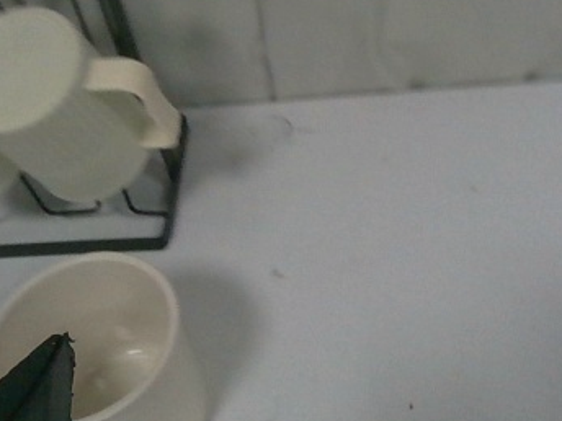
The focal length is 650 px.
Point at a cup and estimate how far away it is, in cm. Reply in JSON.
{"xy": [74, 115], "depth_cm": 33.2}
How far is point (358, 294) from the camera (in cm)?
39.8
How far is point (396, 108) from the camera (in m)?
0.514
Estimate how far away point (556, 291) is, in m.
0.382
